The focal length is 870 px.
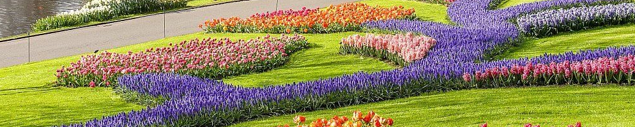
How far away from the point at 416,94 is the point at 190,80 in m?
2.94

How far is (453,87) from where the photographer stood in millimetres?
9745

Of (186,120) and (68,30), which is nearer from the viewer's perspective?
(186,120)

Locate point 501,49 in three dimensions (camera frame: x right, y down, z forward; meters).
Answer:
(2.56, -0.20, 12.04)

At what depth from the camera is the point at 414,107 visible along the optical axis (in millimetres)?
8946

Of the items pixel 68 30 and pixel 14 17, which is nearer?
pixel 68 30

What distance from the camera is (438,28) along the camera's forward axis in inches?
534

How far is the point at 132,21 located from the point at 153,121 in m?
12.0

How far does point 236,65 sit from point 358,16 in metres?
4.43

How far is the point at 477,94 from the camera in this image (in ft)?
30.6

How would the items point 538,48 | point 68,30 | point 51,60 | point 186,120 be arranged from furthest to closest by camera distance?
point 68,30
point 51,60
point 538,48
point 186,120

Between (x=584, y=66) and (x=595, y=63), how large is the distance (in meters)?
0.14

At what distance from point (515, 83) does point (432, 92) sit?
100 centimetres

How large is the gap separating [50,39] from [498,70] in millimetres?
10644

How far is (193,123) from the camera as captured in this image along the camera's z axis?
852 centimetres

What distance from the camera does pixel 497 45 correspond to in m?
12.1

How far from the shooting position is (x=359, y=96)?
9.34 m

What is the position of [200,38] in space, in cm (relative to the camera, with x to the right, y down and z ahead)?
(-209, -45, 1582)

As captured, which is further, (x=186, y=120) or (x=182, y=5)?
(x=182, y=5)

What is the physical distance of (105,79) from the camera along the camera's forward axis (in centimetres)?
1160

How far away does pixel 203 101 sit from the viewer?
29.1ft

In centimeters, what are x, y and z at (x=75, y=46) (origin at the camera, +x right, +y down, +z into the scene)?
(-455, -33, 1665)

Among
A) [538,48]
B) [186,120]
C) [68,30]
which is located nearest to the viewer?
[186,120]
